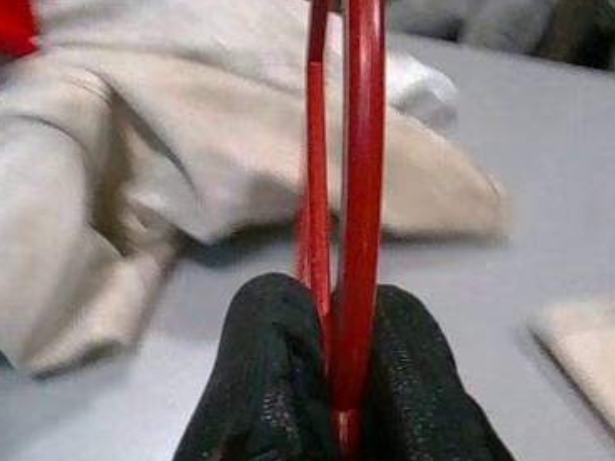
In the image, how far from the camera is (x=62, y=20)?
0.386 m

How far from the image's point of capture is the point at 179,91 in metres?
0.331

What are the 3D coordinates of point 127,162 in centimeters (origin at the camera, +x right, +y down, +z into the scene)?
(-8.1, -3.0, 30.3)

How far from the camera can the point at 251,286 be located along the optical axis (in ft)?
0.275

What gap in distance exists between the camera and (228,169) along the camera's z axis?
305 mm

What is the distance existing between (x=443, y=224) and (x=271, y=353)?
1.000 feet

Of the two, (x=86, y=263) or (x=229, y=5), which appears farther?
(x=229, y=5)

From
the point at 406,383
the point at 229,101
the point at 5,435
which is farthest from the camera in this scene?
the point at 229,101

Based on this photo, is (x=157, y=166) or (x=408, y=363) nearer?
(x=408, y=363)

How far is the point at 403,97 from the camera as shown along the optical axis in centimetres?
51.9

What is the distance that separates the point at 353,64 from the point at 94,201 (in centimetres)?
23.4

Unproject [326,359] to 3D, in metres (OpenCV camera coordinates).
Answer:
(0.002, 0.015, 0.076)

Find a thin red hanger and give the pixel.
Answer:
[361,126]

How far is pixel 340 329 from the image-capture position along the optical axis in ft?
0.243

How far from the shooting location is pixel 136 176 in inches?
11.95

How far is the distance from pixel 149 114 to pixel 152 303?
3.50 inches

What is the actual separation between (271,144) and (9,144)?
120 mm

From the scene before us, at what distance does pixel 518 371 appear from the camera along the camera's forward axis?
0.997 feet
